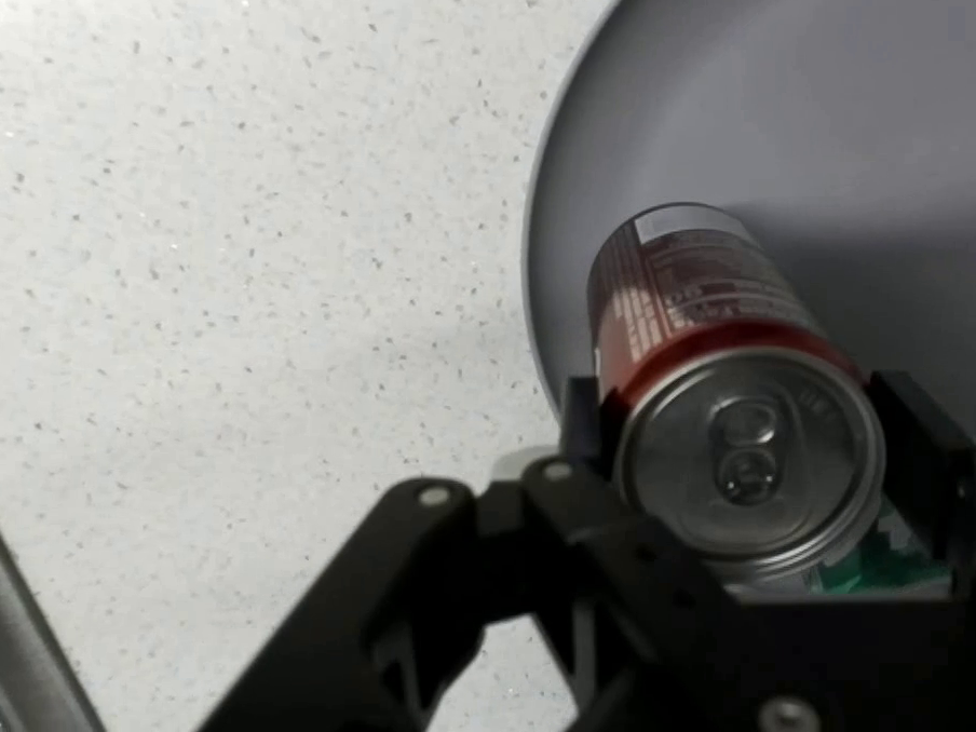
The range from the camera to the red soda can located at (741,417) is 15 cm.
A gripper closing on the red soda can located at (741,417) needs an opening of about 4 cm.
